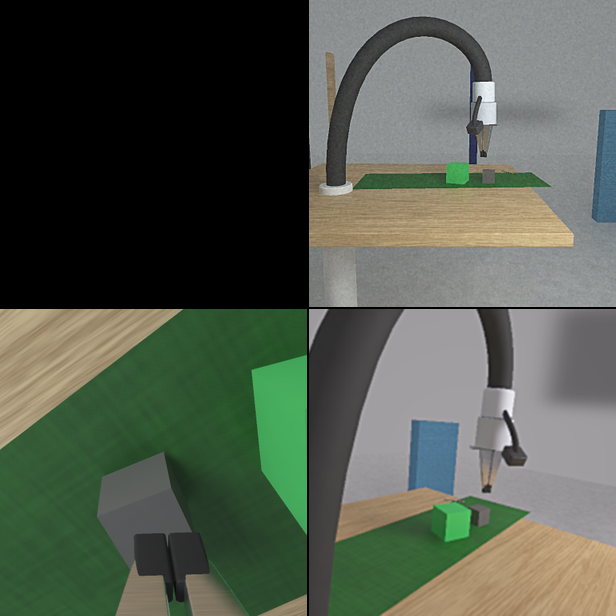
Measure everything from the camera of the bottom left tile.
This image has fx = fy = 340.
Q: whats the distance gripper tips -> the block near 142,504
a) 13 mm
b) 26 mm
c) 53 mm
A: c) 53 mm
